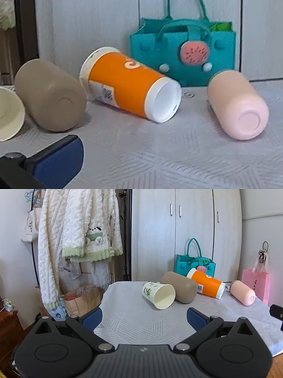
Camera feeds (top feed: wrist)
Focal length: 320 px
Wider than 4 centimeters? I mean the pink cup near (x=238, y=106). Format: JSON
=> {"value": true}
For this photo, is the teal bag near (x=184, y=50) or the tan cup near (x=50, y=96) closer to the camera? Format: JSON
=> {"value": "tan cup"}
